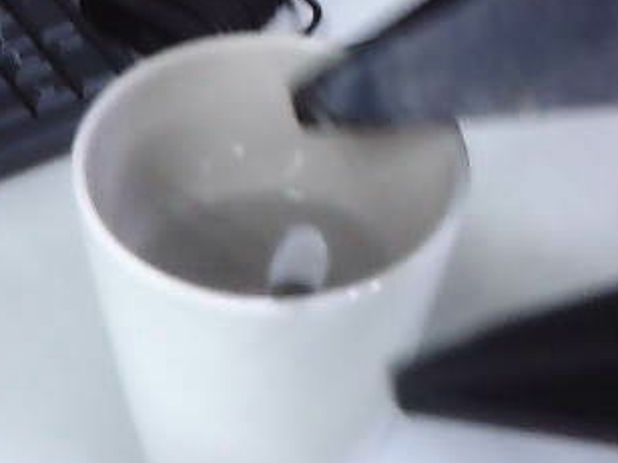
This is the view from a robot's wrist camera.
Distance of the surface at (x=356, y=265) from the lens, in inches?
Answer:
approximately 9.5 inches
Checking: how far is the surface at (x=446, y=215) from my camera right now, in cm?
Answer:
approximately 18.2 centimeters
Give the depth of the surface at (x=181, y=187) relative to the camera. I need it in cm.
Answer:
approximately 23.3 centimeters
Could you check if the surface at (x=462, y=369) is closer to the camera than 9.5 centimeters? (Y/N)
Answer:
N
